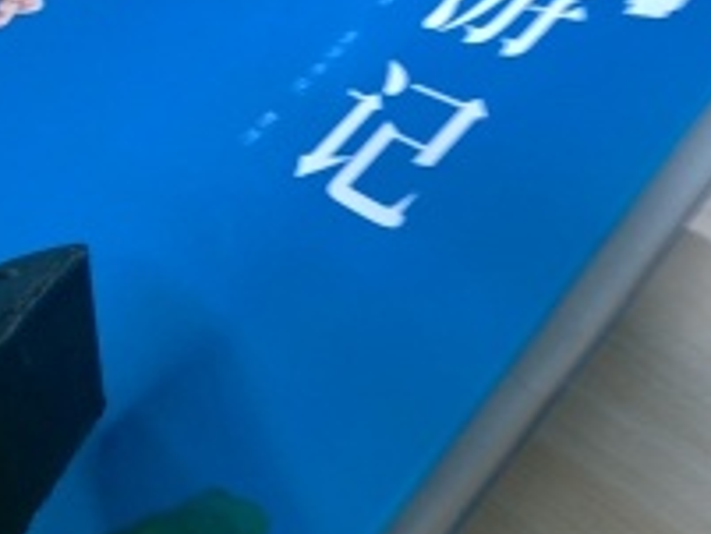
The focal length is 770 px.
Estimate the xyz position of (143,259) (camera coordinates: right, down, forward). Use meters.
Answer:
(-0.032, -0.001, 0.116)

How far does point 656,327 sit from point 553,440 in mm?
39

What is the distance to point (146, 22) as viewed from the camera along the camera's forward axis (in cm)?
15.9

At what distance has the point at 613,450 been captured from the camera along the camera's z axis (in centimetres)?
18.2

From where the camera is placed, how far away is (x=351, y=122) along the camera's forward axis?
0.121 meters

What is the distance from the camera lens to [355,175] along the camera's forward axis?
0.371 ft

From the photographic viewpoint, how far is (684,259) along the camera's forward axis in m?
0.199

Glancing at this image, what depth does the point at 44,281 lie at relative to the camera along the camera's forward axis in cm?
8.1

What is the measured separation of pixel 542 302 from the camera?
0.305 feet

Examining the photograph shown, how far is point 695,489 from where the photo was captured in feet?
0.575

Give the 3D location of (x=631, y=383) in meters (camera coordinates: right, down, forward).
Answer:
(0.067, 0.028, 0.188)

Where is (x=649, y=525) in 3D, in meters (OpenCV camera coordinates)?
(0.066, 0.058, 0.174)

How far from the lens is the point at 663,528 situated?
17.3cm
